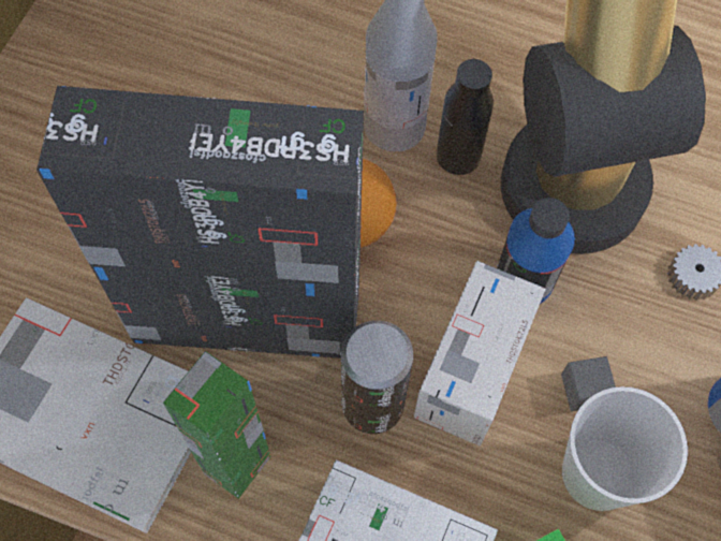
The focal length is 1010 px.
- distance from camera to the box near x=477, y=353: 31 in
- distance from camera to the book near x=75, y=414: 33 in
- distance from camera to the cube near x=586, y=380: 33 in
- distance from camera to the spot at x=258, y=104: 25 in
- distance from camera to the spot at x=483, y=293: 32 in
- distance from camera to the spot at x=261, y=373: 34 in
- distance camera to the spot at x=680, y=380: 34 in
- camera-to-spot at x=216, y=472 distance: 30 in
